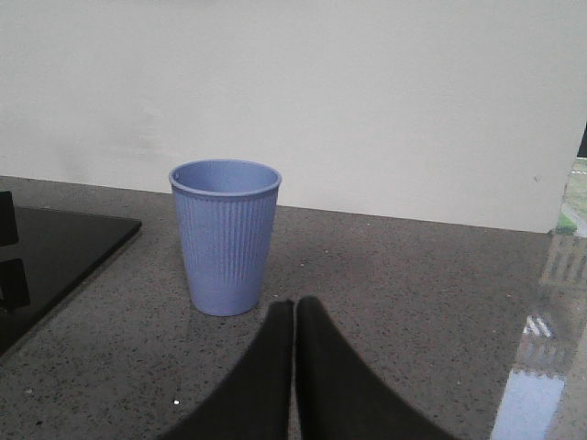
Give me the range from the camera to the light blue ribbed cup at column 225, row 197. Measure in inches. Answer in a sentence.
The estimated depth of the light blue ribbed cup at column 225, row 197 from the camera is 11.6 inches.
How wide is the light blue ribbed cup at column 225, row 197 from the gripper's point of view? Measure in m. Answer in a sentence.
Edge to edge, the light blue ribbed cup at column 225, row 197 spans 0.067 meters.
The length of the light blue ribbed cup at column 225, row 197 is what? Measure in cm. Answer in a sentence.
Along its longest axis, the light blue ribbed cup at column 225, row 197 measures 12.3 centimeters.
